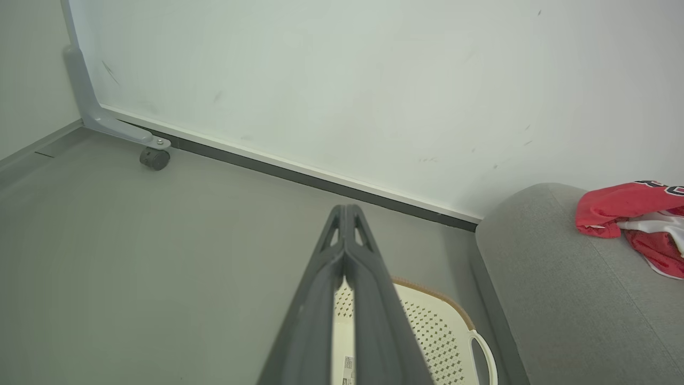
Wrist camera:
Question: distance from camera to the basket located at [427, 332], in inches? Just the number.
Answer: 20.1

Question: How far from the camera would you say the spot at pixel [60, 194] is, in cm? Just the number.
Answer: 49.6

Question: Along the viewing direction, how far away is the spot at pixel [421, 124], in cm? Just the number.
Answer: 62.9

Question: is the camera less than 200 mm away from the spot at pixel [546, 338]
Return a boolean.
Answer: false

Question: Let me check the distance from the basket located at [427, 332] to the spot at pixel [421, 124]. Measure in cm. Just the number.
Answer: 46.7

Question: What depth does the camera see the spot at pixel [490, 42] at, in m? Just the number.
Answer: 0.509

